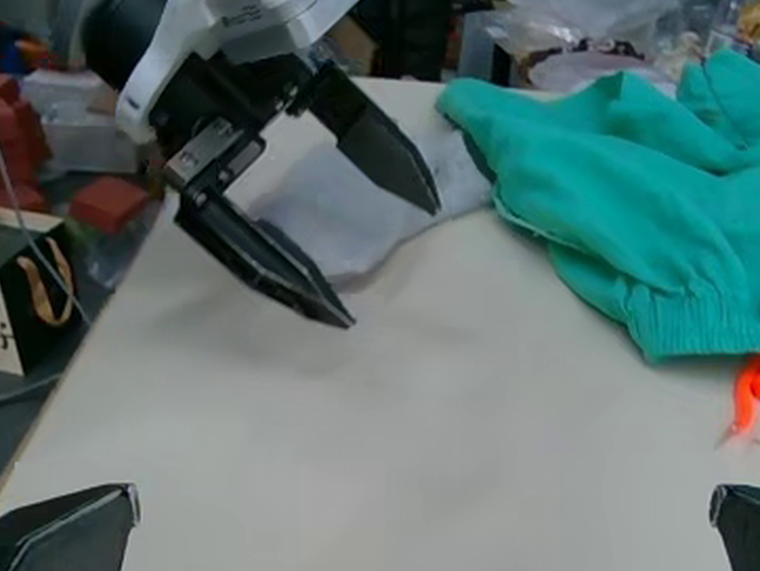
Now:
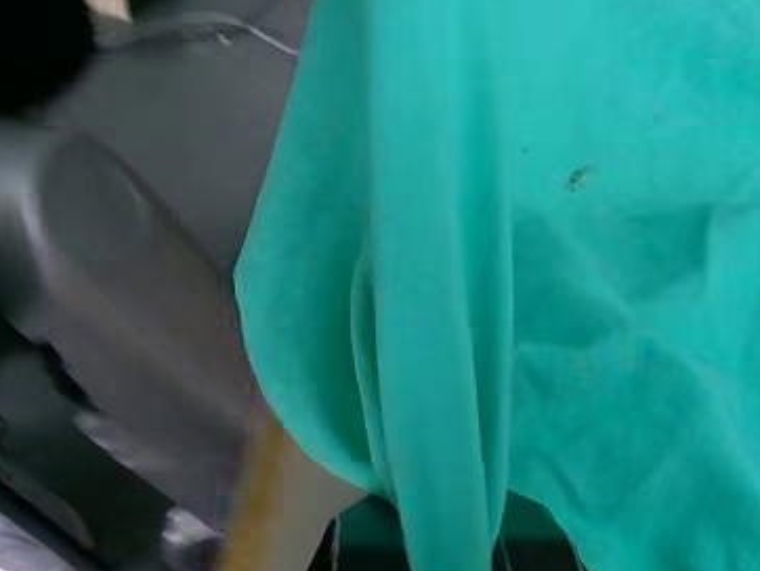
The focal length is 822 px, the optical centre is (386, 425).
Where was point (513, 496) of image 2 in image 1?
on the gripper
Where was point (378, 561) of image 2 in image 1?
on the gripper
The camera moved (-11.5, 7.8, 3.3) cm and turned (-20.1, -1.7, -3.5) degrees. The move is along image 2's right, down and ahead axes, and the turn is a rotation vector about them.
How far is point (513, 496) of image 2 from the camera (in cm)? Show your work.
In image 1: it moves with the camera, so can't triangulate
Estimated depth ≈ 8.1 cm
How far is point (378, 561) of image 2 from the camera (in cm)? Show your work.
In image 1: it moves with the camera, so can't triangulate
Estimated depth ≈ 7.1 cm
